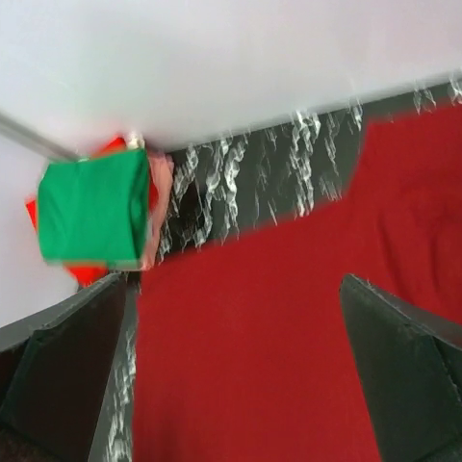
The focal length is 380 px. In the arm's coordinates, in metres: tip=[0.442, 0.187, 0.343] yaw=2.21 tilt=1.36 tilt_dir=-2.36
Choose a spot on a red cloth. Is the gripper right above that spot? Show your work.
Red cloth: pixel (247, 377)
Spot straight below the gripper: (411, 360)
Gap right in the image ≈ -0.203 m
Gap up in the image ≈ -0.005 m
Image right, in the arm's axes = (cos(yaw), sin(yaw)) = (cos(2.21), sin(2.21)) = (-0.597, 0.803)
Image up, in the arm's axes = (-sin(yaw), cos(yaw)) = (-0.803, -0.597)
Move = gap right * image right + gap up * image up = -0.203 * (-0.597, 0.803) + (-0.005) * (-0.803, -0.597) = (0.125, -0.160) m
New position = tip + move = (0.442, 0.187) + (0.125, -0.160) = (0.567, 0.027) m
Length of the move = sqrt(0.125^2 + (-0.160)^2) = 0.203 m
Lined up (within 0.02 m)? 0.203 >= 0.02, so no
